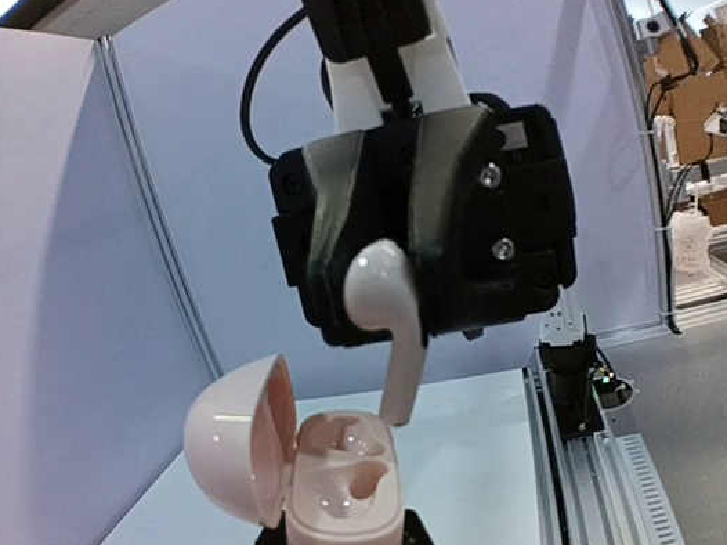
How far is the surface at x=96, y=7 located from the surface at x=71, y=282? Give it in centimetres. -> 253 centimetres
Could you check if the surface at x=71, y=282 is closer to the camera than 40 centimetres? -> no
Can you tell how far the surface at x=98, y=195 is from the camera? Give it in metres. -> 0.85 metres
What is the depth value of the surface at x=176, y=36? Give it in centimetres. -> 88 centimetres
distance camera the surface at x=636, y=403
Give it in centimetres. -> 64 centimetres
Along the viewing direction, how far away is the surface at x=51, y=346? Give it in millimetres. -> 667 millimetres
